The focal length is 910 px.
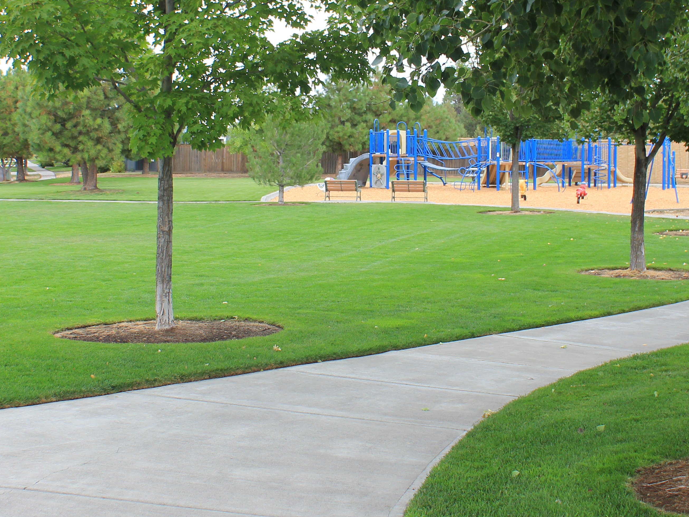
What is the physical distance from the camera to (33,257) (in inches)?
681

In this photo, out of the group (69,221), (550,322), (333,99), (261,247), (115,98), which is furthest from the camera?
(333,99)

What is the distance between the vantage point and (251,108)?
9.06m

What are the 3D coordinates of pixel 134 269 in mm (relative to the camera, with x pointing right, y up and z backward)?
(-3561, -191, -15350)

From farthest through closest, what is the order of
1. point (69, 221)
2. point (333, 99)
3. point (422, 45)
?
point (333, 99) → point (69, 221) → point (422, 45)

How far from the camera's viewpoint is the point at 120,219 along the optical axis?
2663 cm

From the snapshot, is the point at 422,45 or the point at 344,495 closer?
the point at 422,45

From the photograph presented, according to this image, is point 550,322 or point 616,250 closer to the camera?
point 550,322

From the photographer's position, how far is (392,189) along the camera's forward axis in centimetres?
3646

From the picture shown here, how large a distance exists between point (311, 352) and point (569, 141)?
4001 cm

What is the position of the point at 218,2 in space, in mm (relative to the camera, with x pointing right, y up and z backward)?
(-1275, 2596, -9115)

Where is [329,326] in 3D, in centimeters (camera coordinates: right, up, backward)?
(-17, -75, -1005)

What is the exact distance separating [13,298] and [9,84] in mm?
46715

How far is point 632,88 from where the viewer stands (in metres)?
4.53

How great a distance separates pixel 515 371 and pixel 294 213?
2167cm

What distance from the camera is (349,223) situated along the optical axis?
25.1 m

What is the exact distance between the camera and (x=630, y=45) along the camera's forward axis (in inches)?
166

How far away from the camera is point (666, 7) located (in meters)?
4.09

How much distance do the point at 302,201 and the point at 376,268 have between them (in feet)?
65.9

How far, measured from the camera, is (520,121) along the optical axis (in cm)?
2108

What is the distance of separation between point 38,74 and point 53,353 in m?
2.61

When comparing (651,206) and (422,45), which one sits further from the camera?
(651,206)

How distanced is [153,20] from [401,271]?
714 centimetres
